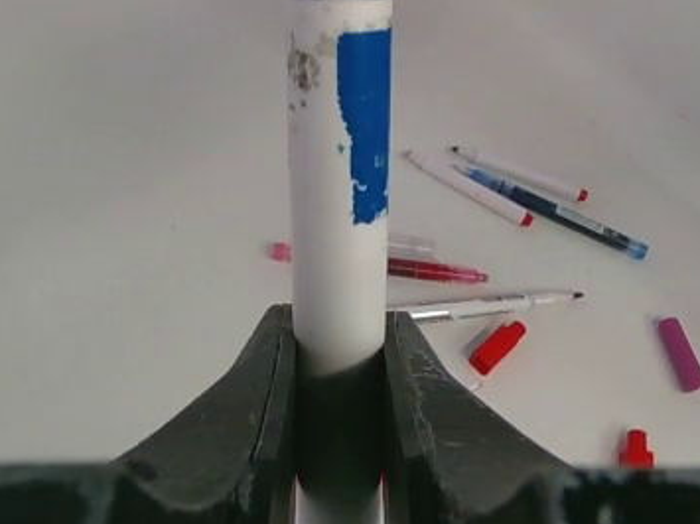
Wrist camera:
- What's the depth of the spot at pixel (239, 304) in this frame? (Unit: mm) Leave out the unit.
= 389
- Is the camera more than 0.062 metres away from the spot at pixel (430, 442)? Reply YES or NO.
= YES
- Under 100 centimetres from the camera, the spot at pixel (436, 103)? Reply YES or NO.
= YES
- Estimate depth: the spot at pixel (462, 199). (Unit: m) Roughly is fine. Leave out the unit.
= 0.45
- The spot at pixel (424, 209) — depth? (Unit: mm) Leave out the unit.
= 442
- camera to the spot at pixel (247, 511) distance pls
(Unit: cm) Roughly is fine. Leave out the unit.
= 6
